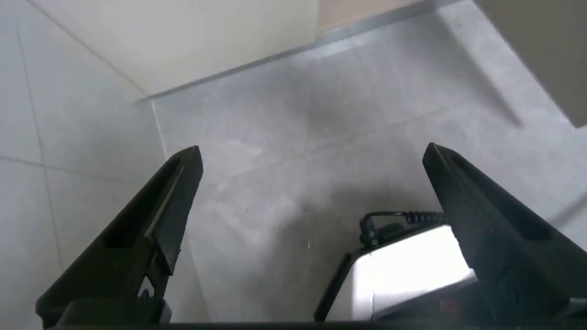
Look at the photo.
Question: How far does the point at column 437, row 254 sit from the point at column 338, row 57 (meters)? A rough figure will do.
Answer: 0.54 meters

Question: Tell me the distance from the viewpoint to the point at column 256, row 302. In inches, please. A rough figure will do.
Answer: 28 inches

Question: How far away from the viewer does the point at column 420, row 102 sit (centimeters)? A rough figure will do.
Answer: 78 centimeters

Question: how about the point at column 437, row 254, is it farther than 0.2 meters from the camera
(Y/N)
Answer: Y

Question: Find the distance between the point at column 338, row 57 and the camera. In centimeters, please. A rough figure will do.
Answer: 78 centimeters

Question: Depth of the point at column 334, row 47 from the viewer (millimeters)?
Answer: 782 millimeters

